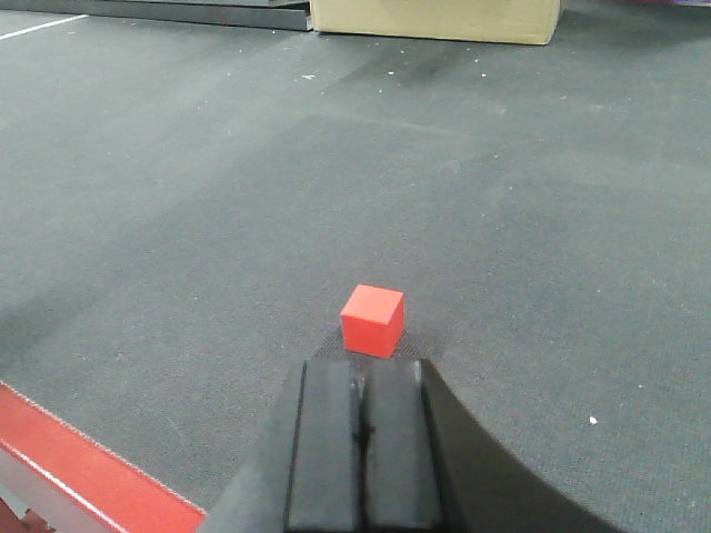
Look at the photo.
A grasp on the small matte red cube requires a jaw opening of about 5 cm.
The estimated depth of the glossy red metal rail from the camera is 32 cm.
The distance separating the glossy red metal rail at (72, 480) and the small matte red cube at (373, 311) is roughly 21 cm.
